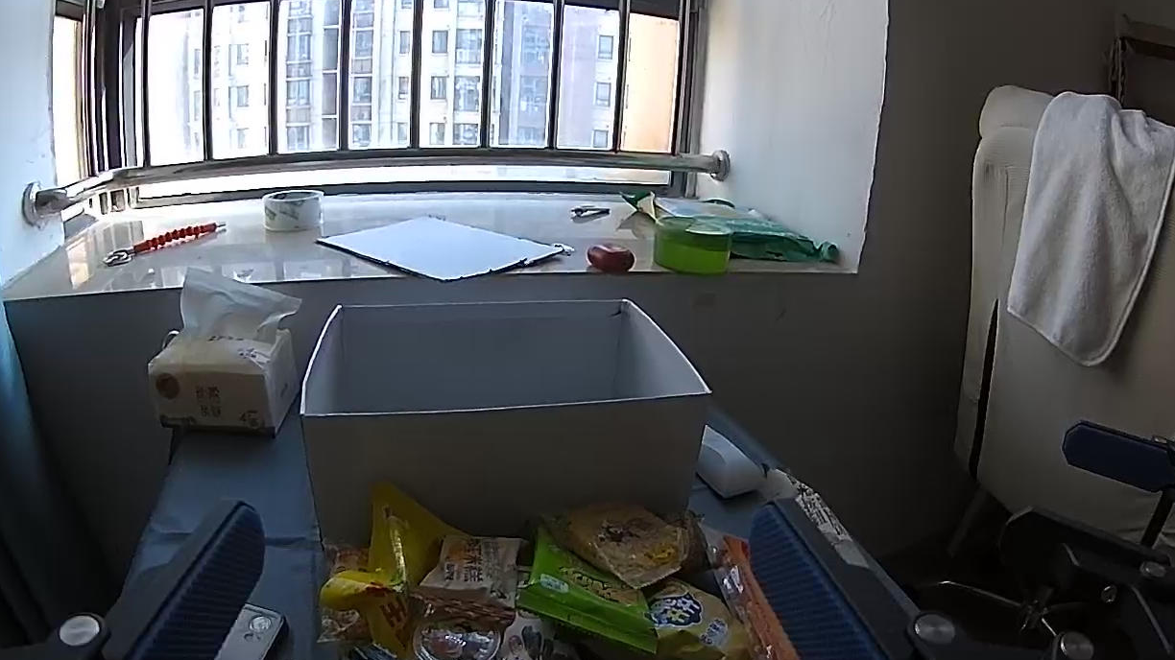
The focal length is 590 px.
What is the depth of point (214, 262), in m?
0.68
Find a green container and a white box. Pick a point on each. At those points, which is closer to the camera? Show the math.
Green container: at (689, 246), depth ≈ 69.4 cm
White box: at (502, 414), depth ≈ 38.9 cm
Compare the depths: 38.9 < 69.4
Closer: white box
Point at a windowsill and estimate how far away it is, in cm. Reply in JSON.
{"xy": [257, 254], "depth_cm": 70.9}
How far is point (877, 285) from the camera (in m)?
0.78
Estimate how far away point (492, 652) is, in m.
0.28
